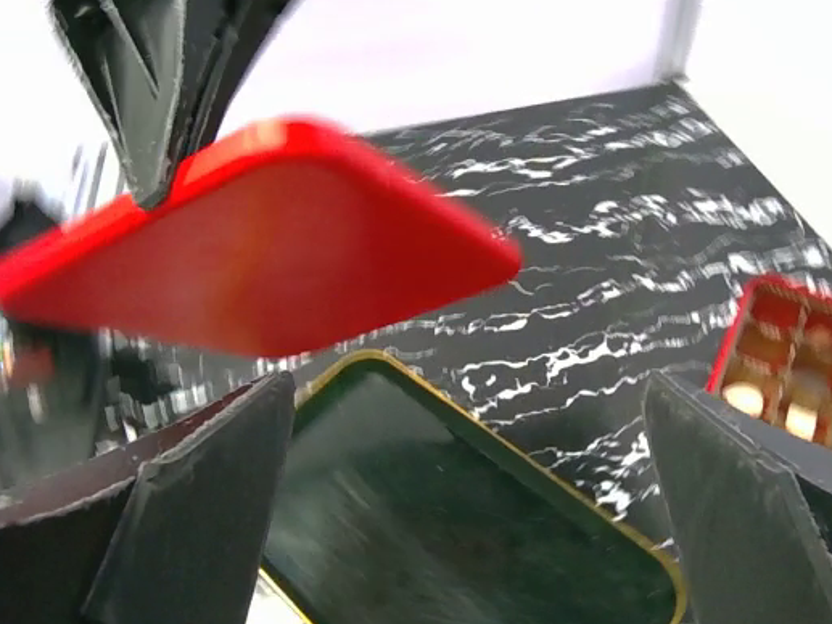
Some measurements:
In the frame, is the lid seen at (259, 256) to the right or to the left of the tray seen at (467, 557)?
left
On screen, relative to the tray seen at (467, 557), is the lid seen at (259, 256) up or down?
up
Quick one: is the tray seen at (467, 557) farther from the lens than the lid seen at (259, 256), or closer?
farther
